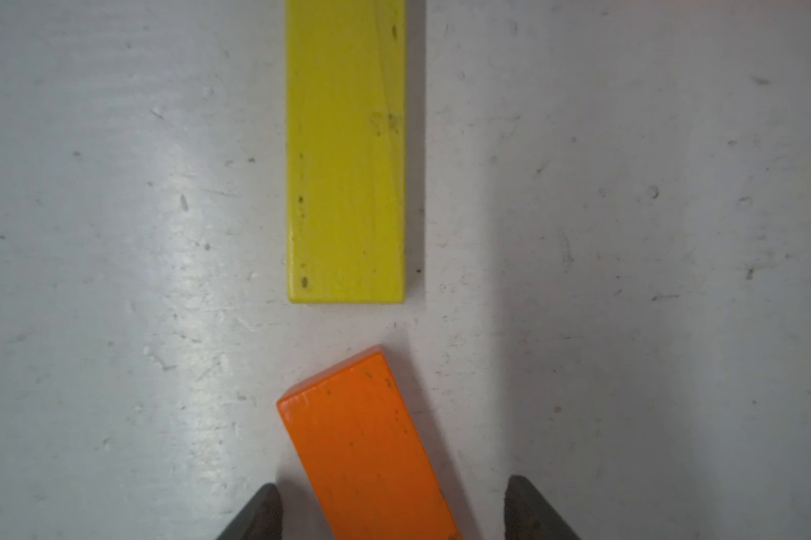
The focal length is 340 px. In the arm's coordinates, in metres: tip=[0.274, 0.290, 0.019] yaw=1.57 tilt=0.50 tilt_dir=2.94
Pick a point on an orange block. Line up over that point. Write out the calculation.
Orange block: at (366, 465)
Spot straight below the gripper: (384, 503)
Offset right in the image: about -0.006 m
Offset up in the image: about 0.014 m
Image right, in the arm's axes = (cos(yaw), sin(yaw)) = (cos(1.57), sin(1.57)) = (0.001, 1.000)
Image up, in the arm's axes = (-sin(yaw), cos(yaw)) = (-1.000, 0.001)
Move = offset right * image right + offset up * image up = -0.006 * (0.001, 1.000) + 0.014 * (-1.000, 0.001) = (-0.014, -0.006) m
Target = tip + move = (0.274, 0.290) + (-0.014, -0.006) = (0.260, 0.284) m
Distance to move = sqrt((-0.014)^2 + (-0.006)^2) = 0.015 m
Lined up to begin with (within 0.02 m)? 0.015 < 0.02, so yes
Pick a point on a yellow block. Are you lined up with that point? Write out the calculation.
Yellow block: at (345, 147)
Spot straight below the gripper: (384, 503)
Offset right in the image: about -0.012 m
Offset up in the image: about 0.087 m
Image right, in the arm's axes = (cos(yaw), sin(yaw)) = (cos(1.57), sin(1.57)) = (0.001, 1.000)
Image up, in the arm's axes = (-sin(yaw), cos(yaw)) = (-1.000, 0.001)
Move = offset right * image right + offset up * image up = -0.012 * (0.001, 1.000) + 0.087 * (-1.000, 0.001) = (-0.087, -0.012) m
Target = tip + move = (0.274, 0.290) + (-0.087, -0.012) = (0.187, 0.278) m
Distance to move = sqrt((-0.087)^2 + (-0.012)^2) = 0.088 m
Lined up (within 0.02 m)? 0.088 >= 0.02, so no
